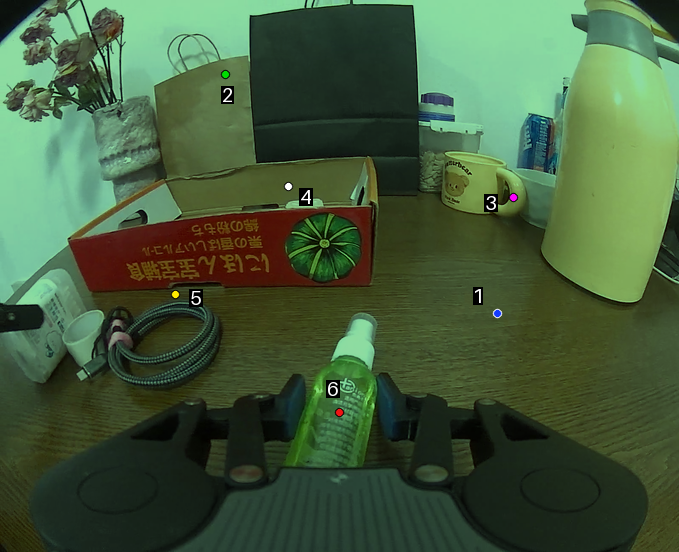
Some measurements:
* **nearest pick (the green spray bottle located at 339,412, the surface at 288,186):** green spray bottle located at 339,412
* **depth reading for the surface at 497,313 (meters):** 0.225
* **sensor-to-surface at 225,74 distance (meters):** 0.406
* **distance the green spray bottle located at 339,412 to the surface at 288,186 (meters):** 0.387
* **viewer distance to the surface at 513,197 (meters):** 0.353
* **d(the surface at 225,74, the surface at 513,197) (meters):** 0.498
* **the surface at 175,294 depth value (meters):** 0.266
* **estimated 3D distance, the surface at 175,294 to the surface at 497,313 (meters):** 0.280
